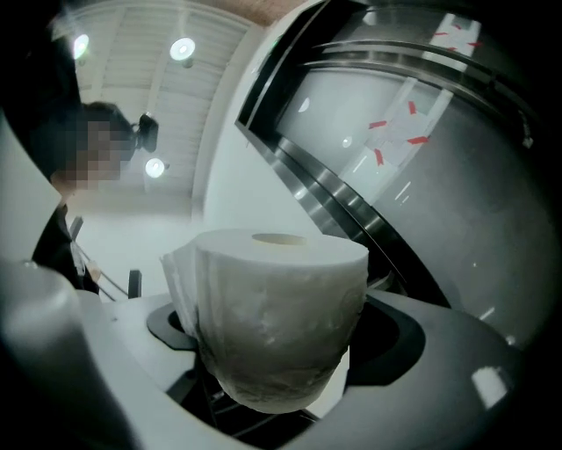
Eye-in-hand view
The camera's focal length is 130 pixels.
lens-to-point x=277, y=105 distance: 1.1 metres
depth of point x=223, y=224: 1.9 metres
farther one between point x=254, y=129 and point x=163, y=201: point x=163, y=201
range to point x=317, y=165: 0.8 metres
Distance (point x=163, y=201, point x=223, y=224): 3.8 metres
